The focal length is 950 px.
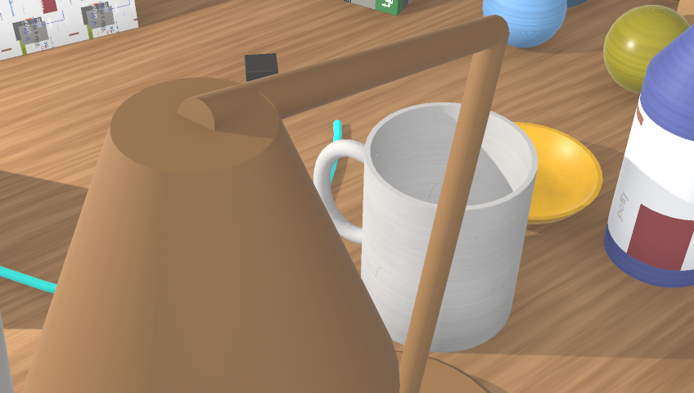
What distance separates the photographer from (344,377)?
249 millimetres

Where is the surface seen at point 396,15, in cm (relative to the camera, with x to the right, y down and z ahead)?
(4.2, -15.5, 81.7)

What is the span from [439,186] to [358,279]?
0.310 metres

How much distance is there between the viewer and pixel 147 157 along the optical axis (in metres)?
0.216

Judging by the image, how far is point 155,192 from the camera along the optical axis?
0.702ft

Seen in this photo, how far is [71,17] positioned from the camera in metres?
0.763

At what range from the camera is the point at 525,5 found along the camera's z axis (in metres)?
0.733

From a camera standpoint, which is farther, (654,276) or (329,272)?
(654,276)

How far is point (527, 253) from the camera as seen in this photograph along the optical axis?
599mm

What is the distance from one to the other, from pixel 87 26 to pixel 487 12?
32.3cm

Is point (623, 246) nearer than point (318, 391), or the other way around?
point (318, 391)

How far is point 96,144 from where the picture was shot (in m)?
0.677

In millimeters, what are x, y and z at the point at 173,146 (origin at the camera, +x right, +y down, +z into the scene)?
(-40, -12, 219)

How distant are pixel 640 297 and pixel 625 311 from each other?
1.6 cm

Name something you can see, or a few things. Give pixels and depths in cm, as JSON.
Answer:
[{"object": "ball", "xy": [639, 42], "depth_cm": 68.9}, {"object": "mug", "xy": [408, 221], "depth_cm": 48.1}]

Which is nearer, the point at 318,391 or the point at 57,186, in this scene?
the point at 318,391

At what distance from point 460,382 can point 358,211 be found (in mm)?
163

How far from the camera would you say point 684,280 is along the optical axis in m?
0.574
